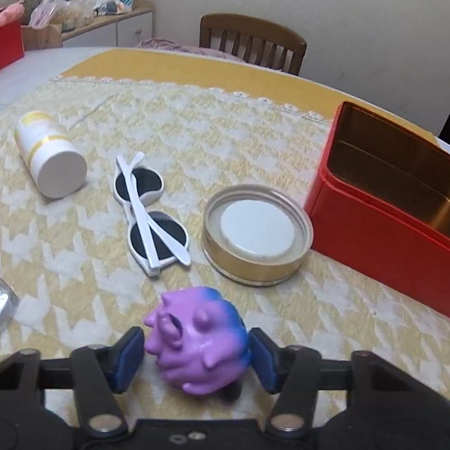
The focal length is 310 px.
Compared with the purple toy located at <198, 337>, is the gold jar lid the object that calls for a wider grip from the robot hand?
yes

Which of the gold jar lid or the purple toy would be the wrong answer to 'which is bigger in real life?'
the purple toy

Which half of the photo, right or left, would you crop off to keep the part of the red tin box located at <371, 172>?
left

